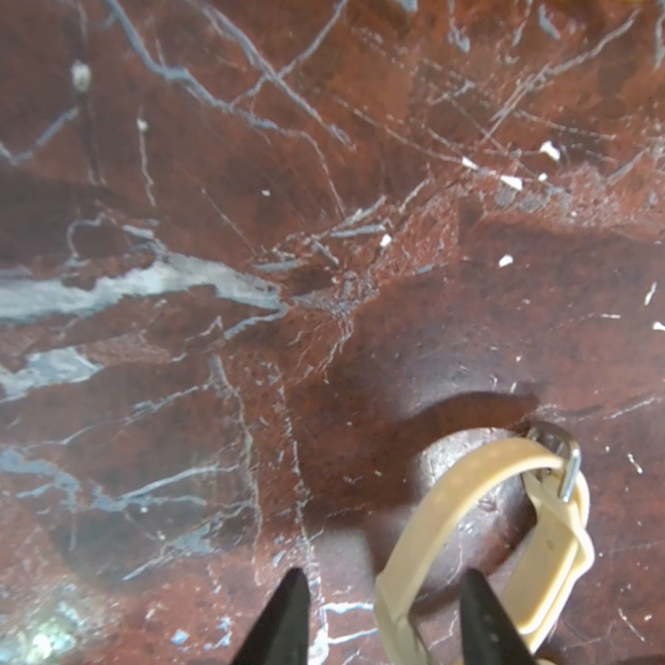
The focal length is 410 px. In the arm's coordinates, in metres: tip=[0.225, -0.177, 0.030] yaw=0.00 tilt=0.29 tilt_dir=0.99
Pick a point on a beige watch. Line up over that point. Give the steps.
Beige watch: at (558, 553)
Going straight down, the gripper lands at: (388, 588)
Gap right in the image ≈ 0.049 m
Gap up in the image ≈ -0.002 m
Image right, in the arm's axes = (cos(yaw), sin(yaw)) = (cos(0.00), sin(0.00)) = (1.000, 0.000)
Image up, in the arm's axes = (-sin(yaw), cos(yaw)) = (0.000, 1.000)
Move = gap right × image right + gap up × image up = 0.049 × (1.000, 0.000) + (-0.002) × (0.000, 1.000) = (0.049, -0.002) m
New position = tip + move = (0.225, -0.177) + (0.049, -0.002) = (0.274, -0.179) m
Distance to move = √(0.049² + (-0.002)²) = 0.049 m
Lined up before the move (within 0.02 m)? 0.049 ≥ 0.02, so no
